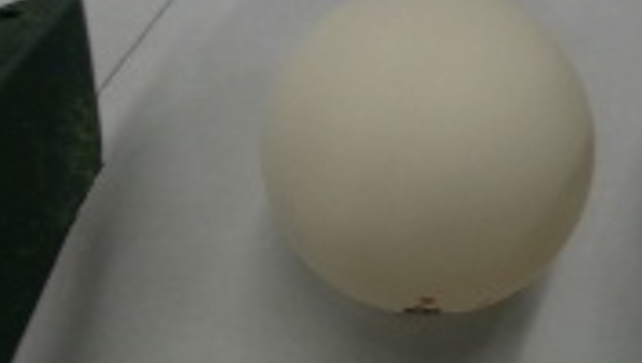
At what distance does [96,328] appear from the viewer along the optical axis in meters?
0.106

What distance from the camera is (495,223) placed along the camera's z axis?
0.083 meters

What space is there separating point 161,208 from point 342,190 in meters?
0.037

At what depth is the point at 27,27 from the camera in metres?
0.084

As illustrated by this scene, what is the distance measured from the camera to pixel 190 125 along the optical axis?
115 millimetres

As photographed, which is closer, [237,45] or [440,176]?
[440,176]

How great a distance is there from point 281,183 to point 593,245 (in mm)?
53

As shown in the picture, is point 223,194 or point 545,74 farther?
point 223,194

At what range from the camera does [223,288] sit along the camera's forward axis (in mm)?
109

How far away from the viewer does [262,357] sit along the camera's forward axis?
0.108 m

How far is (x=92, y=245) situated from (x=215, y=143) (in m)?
0.022

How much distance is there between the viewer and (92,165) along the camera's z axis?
0.102 m

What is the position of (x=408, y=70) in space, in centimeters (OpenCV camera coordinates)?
(0.9, -1.1, 8.0)

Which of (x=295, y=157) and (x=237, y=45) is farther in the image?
(x=237, y=45)

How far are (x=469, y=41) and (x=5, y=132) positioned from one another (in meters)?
0.047

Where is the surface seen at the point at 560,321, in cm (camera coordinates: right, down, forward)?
(3.4, 2.0, 11.3)

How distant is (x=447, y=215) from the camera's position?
0.082 meters

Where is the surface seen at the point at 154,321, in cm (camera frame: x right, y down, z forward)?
(-2.2, 1.8, 10.7)

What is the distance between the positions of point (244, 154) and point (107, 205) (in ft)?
0.067

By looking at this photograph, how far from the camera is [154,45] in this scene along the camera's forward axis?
0.118 meters
